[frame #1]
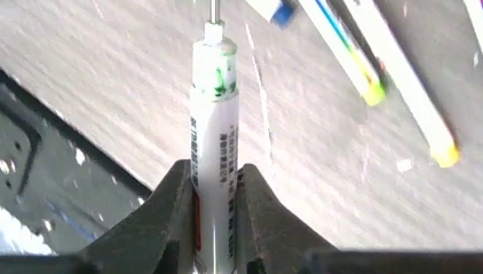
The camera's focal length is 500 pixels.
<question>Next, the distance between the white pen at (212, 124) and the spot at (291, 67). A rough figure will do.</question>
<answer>Around 120mm, point to point.</answer>
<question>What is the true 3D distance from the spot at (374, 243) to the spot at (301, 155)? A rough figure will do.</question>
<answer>They're about 58mm apart.</answer>
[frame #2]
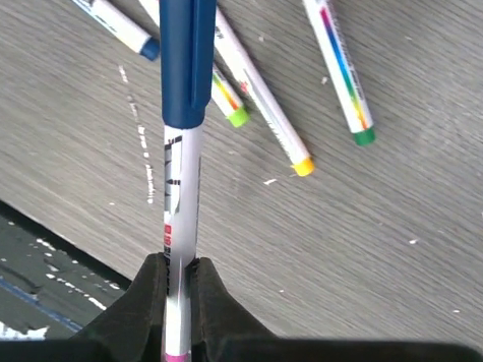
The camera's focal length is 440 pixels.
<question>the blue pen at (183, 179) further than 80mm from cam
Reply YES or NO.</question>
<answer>YES</answer>
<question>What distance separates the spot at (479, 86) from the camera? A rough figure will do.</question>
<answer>Depth: 200mm.</answer>
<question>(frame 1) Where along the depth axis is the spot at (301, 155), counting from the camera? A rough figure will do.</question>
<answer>Estimated at 255mm.</answer>
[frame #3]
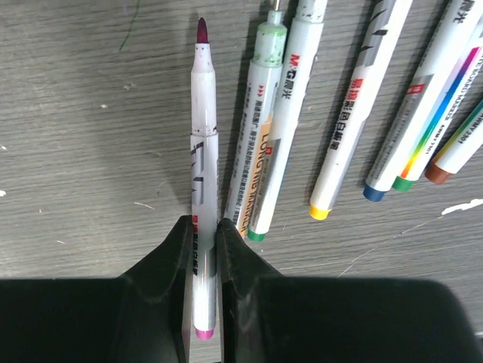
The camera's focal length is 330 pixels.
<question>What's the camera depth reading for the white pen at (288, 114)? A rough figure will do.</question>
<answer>Estimated at 122mm.</answer>
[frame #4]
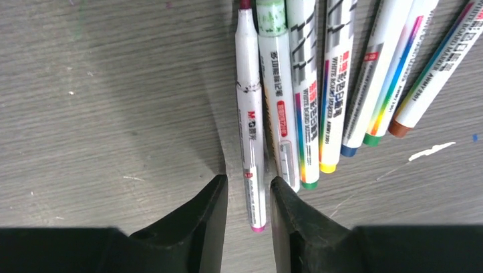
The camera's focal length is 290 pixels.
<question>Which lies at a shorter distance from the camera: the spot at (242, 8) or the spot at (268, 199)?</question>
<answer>The nearer one is the spot at (242, 8).</answer>
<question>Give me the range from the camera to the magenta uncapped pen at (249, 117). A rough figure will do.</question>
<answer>Around 120mm.</answer>
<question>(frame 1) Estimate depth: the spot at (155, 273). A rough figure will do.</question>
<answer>Depth: 67mm.</answer>
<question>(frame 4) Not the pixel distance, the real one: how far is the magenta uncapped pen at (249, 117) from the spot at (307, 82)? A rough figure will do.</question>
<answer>28mm or so.</answer>
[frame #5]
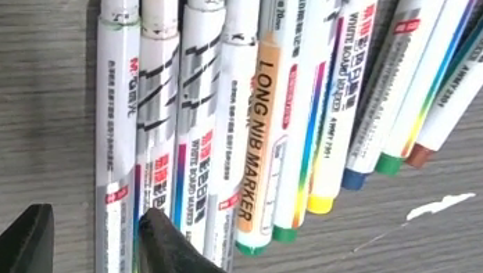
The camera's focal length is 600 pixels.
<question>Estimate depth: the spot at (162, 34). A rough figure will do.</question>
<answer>143mm or so.</answer>
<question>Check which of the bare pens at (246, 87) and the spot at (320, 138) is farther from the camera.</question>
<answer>I'd go with the spot at (320, 138).</answer>
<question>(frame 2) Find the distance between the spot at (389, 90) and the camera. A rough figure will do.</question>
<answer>Roughly 207mm from the viewpoint.</answer>
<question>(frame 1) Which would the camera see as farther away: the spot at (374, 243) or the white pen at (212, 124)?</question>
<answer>The spot at (374, 243) sits farther back.</answer>
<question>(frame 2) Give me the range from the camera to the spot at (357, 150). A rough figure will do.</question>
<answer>Roughly 221mm from the viewpoint.</answer>
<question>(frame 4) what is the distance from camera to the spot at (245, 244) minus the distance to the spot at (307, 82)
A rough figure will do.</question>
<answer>83mm behind.</answer>
